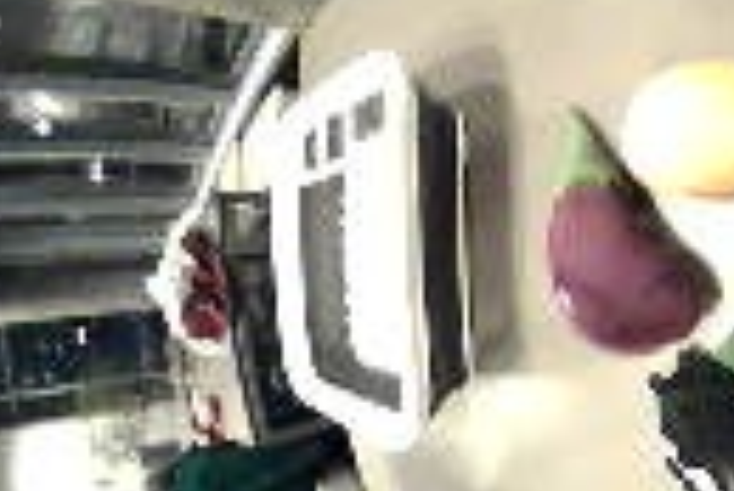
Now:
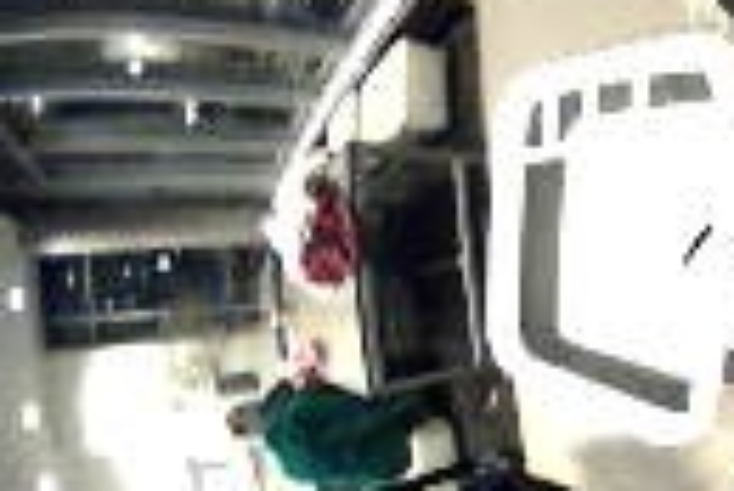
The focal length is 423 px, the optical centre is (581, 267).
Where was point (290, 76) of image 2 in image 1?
[186, 131]
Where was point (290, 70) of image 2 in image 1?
[185, 125]
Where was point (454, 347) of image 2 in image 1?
hidden
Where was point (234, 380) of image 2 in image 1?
[155, 452]
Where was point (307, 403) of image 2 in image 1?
[208, 461]
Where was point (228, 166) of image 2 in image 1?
[136, 227]
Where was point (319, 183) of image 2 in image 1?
[197, 235]
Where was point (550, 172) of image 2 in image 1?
[329, 199]
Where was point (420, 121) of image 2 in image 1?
hidden
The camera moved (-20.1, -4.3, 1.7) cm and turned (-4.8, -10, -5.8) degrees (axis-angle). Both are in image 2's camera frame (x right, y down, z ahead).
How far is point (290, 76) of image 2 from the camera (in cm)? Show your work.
Match in image 1: (186, 131)
Lens distortion: too large to triangulate
Depth ≈ 321.5 cm
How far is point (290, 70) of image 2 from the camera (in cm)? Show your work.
Match in image 1: (185, 125)
Lens distortion: too large to triangulate
Depth ≈ 319.6 cm
